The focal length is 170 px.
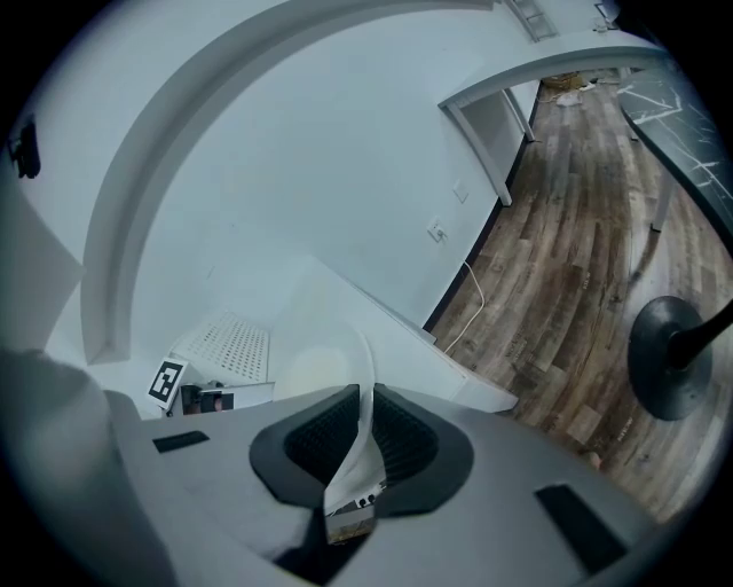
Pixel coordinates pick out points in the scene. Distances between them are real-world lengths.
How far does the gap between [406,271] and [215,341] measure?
0.704 m

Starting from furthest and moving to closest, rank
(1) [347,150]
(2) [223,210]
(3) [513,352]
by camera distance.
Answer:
(3) [513,352] > (1) [347,150] > (2) [223,210]

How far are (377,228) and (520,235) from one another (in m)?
0.785

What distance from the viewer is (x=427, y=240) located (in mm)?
728

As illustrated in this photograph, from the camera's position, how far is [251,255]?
0.488 metres

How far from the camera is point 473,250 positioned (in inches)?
33.62

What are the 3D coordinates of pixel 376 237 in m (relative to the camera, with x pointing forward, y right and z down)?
(0.636, 0.035, -0.222)

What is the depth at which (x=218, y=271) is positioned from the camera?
1.494ft

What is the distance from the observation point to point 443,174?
2.143 feet

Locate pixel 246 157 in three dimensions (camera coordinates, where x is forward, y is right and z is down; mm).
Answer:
(378, -367, -423)

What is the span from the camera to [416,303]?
812 millimetres

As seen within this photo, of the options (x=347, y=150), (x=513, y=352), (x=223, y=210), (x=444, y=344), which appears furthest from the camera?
(x=444, y=344)

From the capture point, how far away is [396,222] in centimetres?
64.7

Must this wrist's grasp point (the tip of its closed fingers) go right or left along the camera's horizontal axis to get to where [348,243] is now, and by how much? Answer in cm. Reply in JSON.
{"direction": "left", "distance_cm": 5.9}

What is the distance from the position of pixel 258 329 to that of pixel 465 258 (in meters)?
1.016

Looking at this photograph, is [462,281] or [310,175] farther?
[462,281]

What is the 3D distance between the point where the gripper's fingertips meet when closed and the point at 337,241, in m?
0.547

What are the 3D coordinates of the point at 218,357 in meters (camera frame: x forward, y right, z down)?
(0.295, -0.323, 0.132)

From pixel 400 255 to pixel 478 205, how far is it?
576mm

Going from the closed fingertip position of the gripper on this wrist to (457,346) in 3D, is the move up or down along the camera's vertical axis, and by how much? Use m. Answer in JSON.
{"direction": "down", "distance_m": 0.183}

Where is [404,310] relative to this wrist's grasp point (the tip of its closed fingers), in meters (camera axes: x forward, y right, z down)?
(0.691, 0.184, 0.012)

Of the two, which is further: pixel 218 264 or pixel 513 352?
pixel 513 352

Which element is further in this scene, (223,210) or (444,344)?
(444,344)

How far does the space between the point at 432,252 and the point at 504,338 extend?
0.493 m

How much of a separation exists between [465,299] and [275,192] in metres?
0.935

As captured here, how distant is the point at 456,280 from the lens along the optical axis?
0.861 meters

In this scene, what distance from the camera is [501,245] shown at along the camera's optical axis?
0.783 meters
